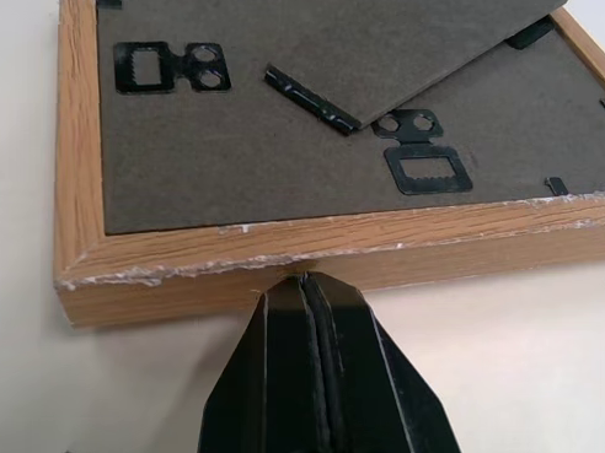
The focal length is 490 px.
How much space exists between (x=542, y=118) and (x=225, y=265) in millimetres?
109

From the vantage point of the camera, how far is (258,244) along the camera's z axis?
94 millimetres

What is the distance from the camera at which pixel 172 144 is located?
10.6cm

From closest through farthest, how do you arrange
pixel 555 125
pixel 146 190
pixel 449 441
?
pixel 449 441 → pixel 146 190 → pixel 555 125

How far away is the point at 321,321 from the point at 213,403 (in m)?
0.021

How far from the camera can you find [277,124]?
0.387 feet

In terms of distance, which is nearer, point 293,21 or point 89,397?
point 89,397

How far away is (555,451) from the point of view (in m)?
0.117

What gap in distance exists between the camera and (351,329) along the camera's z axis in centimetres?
7.2

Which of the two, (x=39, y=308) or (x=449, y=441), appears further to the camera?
(x=39, y=308)

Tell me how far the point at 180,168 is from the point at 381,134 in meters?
0.052

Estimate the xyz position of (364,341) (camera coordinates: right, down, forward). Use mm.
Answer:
(9, 17, 71)

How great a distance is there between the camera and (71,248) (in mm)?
85

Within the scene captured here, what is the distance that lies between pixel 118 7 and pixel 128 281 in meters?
0.087

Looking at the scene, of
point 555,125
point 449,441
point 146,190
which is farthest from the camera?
point 555,125

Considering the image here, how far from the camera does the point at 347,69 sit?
0.436 ft

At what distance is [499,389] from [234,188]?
84 millimetres

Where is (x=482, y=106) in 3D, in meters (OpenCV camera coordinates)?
(0.051, -0.034, 0.143)

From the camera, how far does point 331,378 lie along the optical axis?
65 mm

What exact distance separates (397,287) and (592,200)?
5.4 centimetres

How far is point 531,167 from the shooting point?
13.1cm

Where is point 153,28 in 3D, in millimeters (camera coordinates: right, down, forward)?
(-40, -54, 130)
